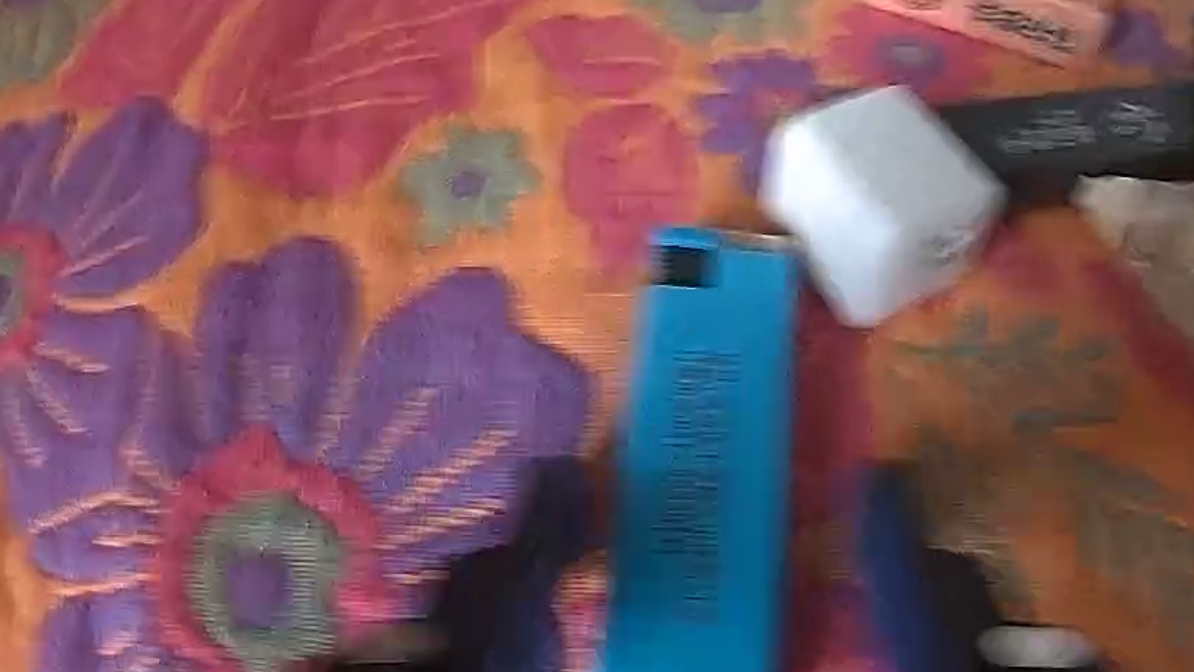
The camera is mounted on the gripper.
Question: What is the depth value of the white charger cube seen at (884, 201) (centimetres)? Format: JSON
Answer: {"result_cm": 12.9}

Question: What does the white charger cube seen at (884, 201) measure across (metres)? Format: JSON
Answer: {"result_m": 0.032}

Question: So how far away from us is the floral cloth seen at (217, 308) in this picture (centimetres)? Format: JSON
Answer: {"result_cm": 13.8}

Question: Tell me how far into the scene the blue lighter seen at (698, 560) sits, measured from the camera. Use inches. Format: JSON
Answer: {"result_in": 4.3}

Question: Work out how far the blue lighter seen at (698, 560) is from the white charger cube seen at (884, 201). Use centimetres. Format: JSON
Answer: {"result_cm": 6.0}

